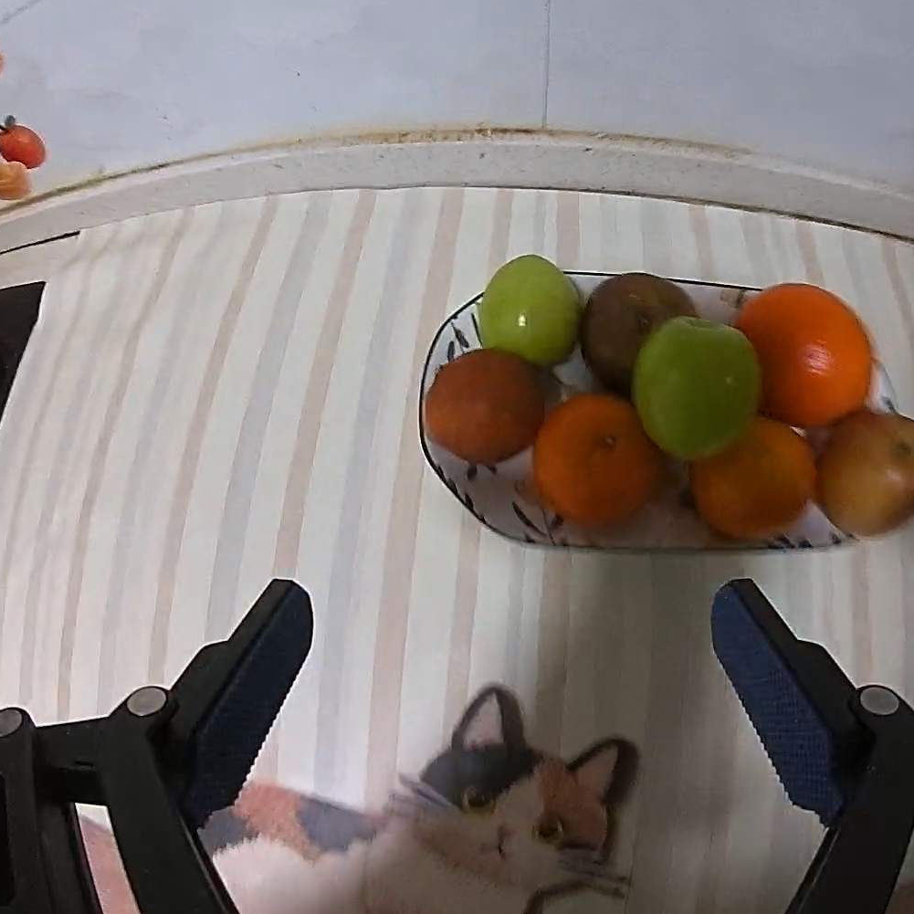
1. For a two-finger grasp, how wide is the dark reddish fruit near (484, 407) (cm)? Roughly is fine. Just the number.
5
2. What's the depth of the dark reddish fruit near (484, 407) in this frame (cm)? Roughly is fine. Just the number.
25
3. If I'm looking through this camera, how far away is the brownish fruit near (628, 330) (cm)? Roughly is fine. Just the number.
26
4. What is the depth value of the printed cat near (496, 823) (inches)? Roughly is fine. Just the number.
9
